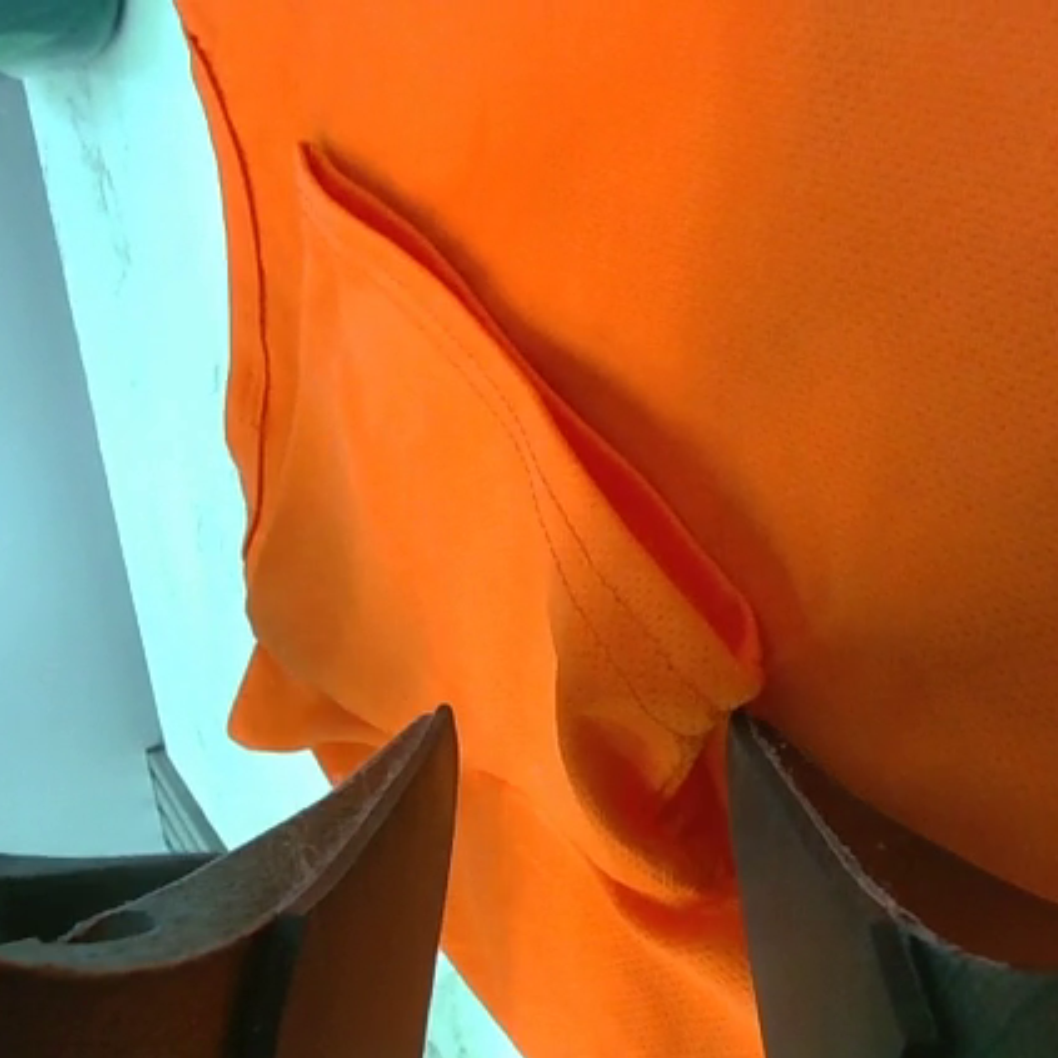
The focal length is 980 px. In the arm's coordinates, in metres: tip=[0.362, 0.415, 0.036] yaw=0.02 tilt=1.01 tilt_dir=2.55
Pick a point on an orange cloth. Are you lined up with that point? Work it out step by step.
Orange cloth: pixel (904, 381)
Spot straight below the gripper: (600, 735)
Error right in the picture ≈ 0.037 m
Error up in the picture ≈ 0.056 m
Picture right, in the arm's axes = (cos(yaw), sin(yaw)) = (cos(0.02), sin(0.02)) = (1.000, 0.020)
Picture up, in the arm's axes = (-sin(yaw), cos(yaw)) = (-0.020, 1.000)
Move = error right × picture right + error up × picture up = 0.037 × (1.000, 0.020) + 0.056 × (-0.020, 1.000) = (0.036, 0.057) m
Goal = tip + move = (0.362, 0.415) + (0.036, 0.057) = (0.398, 0.472) m
Distance to move = √(0.036² + 0.057²) = 0.067 m
Lined up (within 0.02 m)? 0.067 ≥ 0.02, so no
